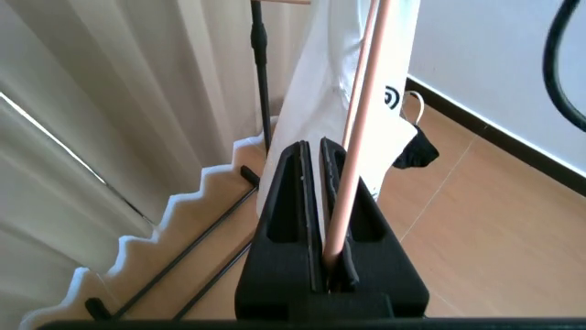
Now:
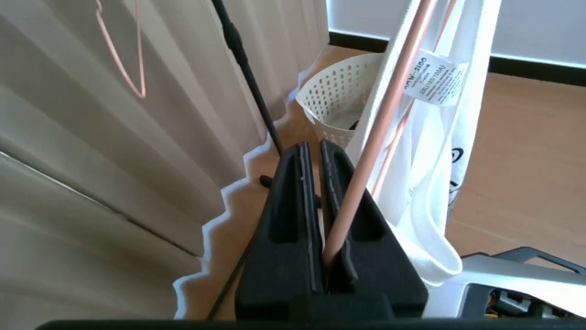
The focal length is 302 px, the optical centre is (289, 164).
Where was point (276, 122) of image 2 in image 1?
[272, 117]
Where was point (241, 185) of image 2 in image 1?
[222, 170]
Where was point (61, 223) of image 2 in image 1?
[26, 155]
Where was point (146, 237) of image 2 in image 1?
[110, 194]
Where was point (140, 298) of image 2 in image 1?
[83, 248]
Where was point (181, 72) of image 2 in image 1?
[200, 46]
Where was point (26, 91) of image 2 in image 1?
[32, 15]
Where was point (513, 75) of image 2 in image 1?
[508, 157]
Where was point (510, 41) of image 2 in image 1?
[517, 126]
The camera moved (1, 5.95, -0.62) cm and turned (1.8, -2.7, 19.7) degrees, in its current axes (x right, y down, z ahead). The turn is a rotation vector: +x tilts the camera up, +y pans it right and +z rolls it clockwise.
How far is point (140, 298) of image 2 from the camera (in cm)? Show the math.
Same point in image 1: (83, 248)
Lens distortion: small
Corrected for the turn = (83, 248) rotated by (-1.8, 2.7, -19.7) degrees = (141, 317)
Parallax in y = 317 - 298 = 19 px
Pixels from centre = 317 - 164 = 153 px
Depth = (focal length × move down - pixels from centre × move ahead) / parallax = (302 × 5.95 - 153 × (-0.62)) / 19 = (1796.9 - (-94.86)) / 19 = 1891.76 / 19 = 99.6 cm
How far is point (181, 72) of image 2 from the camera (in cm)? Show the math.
Same point in image 1: (200, 46)
Lens distortion: small
Corrected for the turn = (200, 46) rotated by (-1.8, 2.7, -19.7) degrees = (184, 92)
Parallax in y = 92 - 72 = 20 px
Pixels from centre = 92 - 164 = -72 px
Depth = (focal length × move down - pixels from centre × move ahead) / parallax = (302 × 5.95 - (-72) × (-0.62)) / 20 = (1796.9 - 44.64) / 20 = 1752.26 / 20 = 87.6 cm
